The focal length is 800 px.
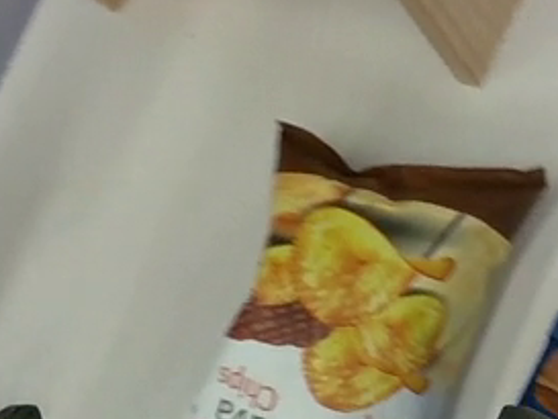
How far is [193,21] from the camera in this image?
70.5 centimetres

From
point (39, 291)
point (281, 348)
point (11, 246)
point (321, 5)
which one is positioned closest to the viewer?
point (281, 348)

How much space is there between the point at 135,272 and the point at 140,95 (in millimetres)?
167

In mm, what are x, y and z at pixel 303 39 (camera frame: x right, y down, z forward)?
(18, -126, 626)

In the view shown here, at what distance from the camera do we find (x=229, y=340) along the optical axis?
17.82 inches

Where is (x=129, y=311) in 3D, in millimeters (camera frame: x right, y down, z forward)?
(-117, 81, 624)

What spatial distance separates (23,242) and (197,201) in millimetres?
203

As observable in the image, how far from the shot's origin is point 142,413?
578 millimetres

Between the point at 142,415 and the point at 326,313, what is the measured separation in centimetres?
21.9

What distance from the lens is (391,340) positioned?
0.41 m

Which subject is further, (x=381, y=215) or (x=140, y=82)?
(x=140, y=82)

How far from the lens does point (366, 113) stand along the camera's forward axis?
0.57m

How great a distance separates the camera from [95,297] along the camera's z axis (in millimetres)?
651

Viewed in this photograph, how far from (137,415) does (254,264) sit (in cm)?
14.3

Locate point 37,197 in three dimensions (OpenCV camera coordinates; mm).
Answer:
(-222, -10, 741)

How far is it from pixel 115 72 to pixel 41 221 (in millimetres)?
150

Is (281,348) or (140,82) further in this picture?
(140,82)

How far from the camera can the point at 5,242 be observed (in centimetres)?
74.6

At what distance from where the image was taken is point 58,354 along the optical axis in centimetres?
65.2

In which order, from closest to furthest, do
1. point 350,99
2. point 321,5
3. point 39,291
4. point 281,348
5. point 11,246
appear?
point 281,348
point 350,99
point 321,5
point 39,291
point 11,246

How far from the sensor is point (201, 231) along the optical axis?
2.007ft

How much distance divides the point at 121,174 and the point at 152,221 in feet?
0.21

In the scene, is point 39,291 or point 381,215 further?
point 39,291
